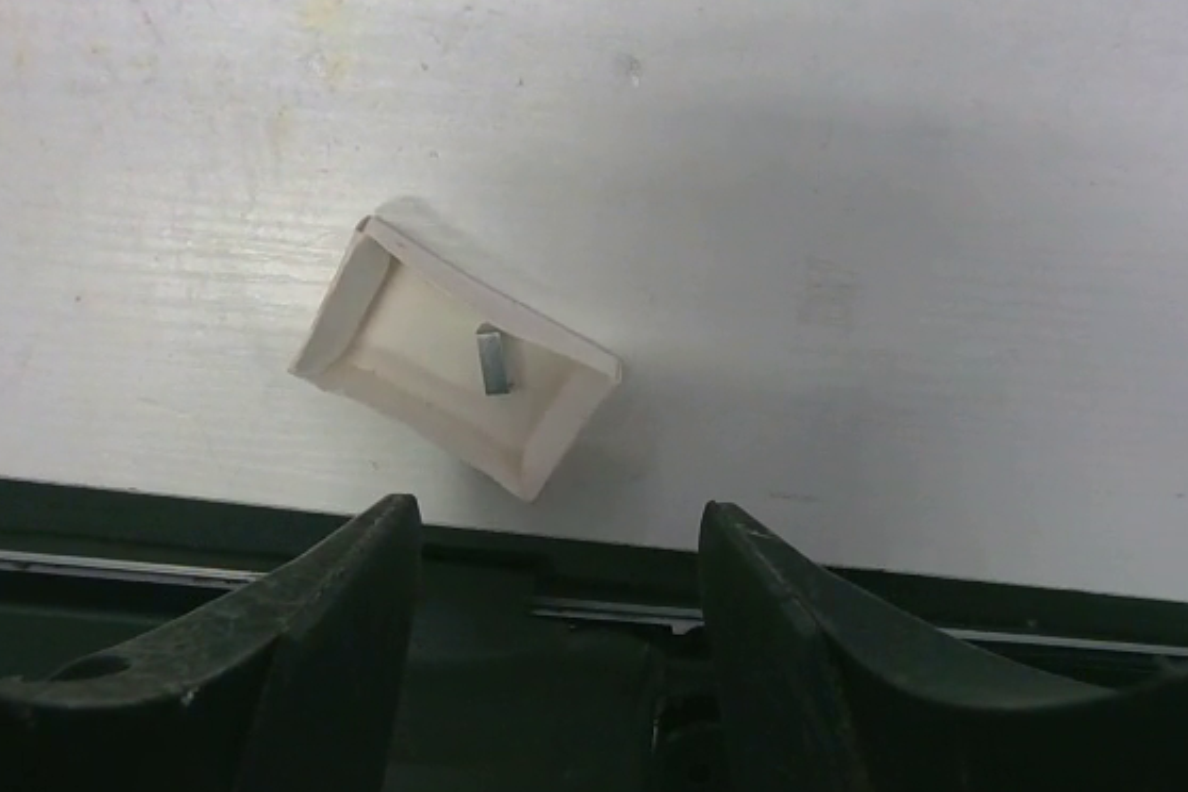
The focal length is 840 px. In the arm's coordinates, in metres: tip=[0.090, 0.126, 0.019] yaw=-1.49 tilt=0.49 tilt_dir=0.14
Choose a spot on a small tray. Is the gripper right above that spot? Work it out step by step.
Small tray: at (348, 318)
Spot straight below the gripper: (563, 463)
Error right in the picture ≈ -0.040 m
Error up in the picture ≈ 0.030 m
Picture right, in the arm's axes = (cos(yaw), sin(yaw)) = (cos(-1.49), sin(-1.49)) = (0.081, -0.997)
Picture up, in the arm's axes = (-sin(yaw), cos(yaw)) = (0.997, 0.081)
Move = error right × picture right + error up × picture up = -0.040 × (0.081, -0.997) + 0.030 × (0.997, 0.081) = (0.027, 0.042) m
Goal = tip + move = (0.090, 0.126) + (0.027, 0.042) = (0.117, 0.168) m
Length of the move = √(0.027² + 0.042²) = 0.050 m
Lined up (within 0.02 m)? 0.050 ≥ 0.02, so no
